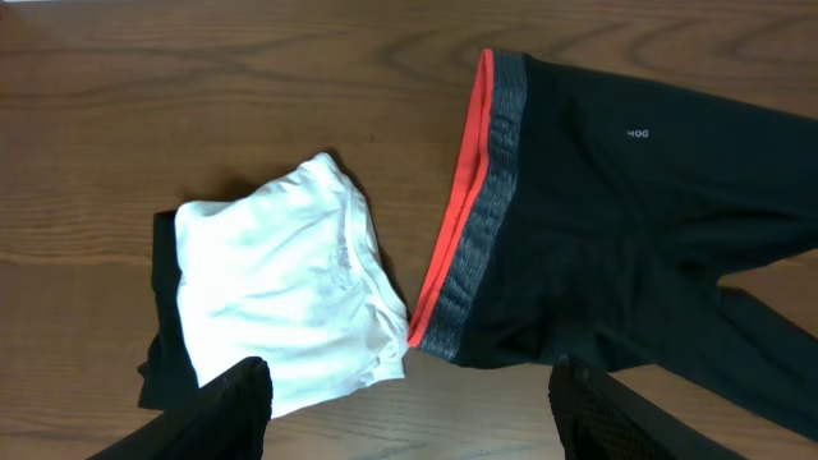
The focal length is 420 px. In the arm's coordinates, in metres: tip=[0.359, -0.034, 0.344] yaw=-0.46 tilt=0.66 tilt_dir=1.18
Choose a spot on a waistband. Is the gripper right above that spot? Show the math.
Waistband: pixel (483, 185)
Going straight down, the gripper lands at: (428, 329)
Offset right in the image: about 0.060 m
Offset up in the image: about 0.151 m
Image right, in the arm's axes = (cos(yaw), sin(yaw)) = (cos(-0.46), sin(-0.46)) = (0.896, -0.444)
Image up, in the arm's axes = (-sin(yaw), cos(yaw)) = (0.444, 0.896)
Move = offset right * image right + offset up * image up = 0.060 * (0.896, -0.444) + 0.151 * (0.444, 0.896) = (0.121, 0.109) m
Goal = tip + move = (0.359, -0.034) + (0.121, 0.109) = (0.480, 0.075) m
Length of the move = sqrt(0.121^2 + 0.109^2) = 0.163 m
Lined up (within 0.02 m)? 0.163 >= 0.02, so no
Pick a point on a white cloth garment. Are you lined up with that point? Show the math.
White cloth garment: pixel (288, 300)
Going straight down, the gripper lands at: (428, 329)
Offset right in the image: about -0.129 m
Offset up in the image: about 0.026 m
Image right, in the arm's axes = (cos(yaw), sin(yaw)) = (cos(-0.46), sin(-0.46)) = (0.896, -0.444)
Image up, in the arm's axes = (-sin(yaw), cos(yaw)) = (0.444, 0.896)
Move = offset right * image right + offset up * image up = -0.129 * (0.896, -0.444) + 0.026 * (0.444, 0.896) = (-0.104, 0.081) m
Goal = tip + move = (0.359, -0.034) + (-0.104, 0.081) = (0.255, 0.047) m
Length of the move = sqrt((-0.104)^2 + 0.081^2) = 0.132 m
Lined up (within 0.02 m)? 0.132 >= 0.02, so no
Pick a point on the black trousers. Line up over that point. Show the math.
Black trousers: pixel (634, 192)
Going straight down, the gripper lands at: (428, 329)
Offset right in the image: about 0.224 m
Offset up in the image: about 0.147 m
Image right, in the arm's axes = (cos(yaw), sin(yaw)) = (cos(-0.46), sin(-0.46)) = (0.896, -0.444)
Image up, in the arm's axes = (-sin(yaw), cos(yaw)) = (0.444, 0.896)
Move = offset right * image right + offset up * image up = 0.224 * (0.896, -0.444) + 0.147 * (0.444, 0.896) = (0.266, 0.032) m
Goal = tip + move = (0.359, -0.034) + (0.266, 0.032) = (0.625, -0.002) m
Length of the move = sqrt(0.266^2 + 0.032^2) = 0.268 m
Lined up before moving (within 0.02 m)? 0.268 >= 0.02, so no
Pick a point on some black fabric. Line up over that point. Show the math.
Black fabric: pixel (169, 375)
Going straight down, the gripper lands at: (428, 329)
Offset right in the image: about -0.249 m
Offset up in the image: about -0.045 m
Image right, in the arm's axes = (cos(yaw), sin(yaw)) = (cos(-0.46), sin(-0.46)) = (0.896, -0.444)
Image up, in the arm's axes = (-sin(yaw), cos(yaw)) = (0.444, 0.896)
Move = offset right * image right + offset up * image up = -0.249 * (0.896, -0.444) + (-0.045) * (0.444, 0.896) = (-0.243, 0.070) m
Goal = tip + move = (0.359, -0.034) + (-0.243, 0.070) = (0.116, 0.036) m
Length of the move = sqrt((-0.243)^2 + 0.070^2) = 0.253 m
Lined up before moving (within 0.02 m)? 0.253 >= 0.02, so no
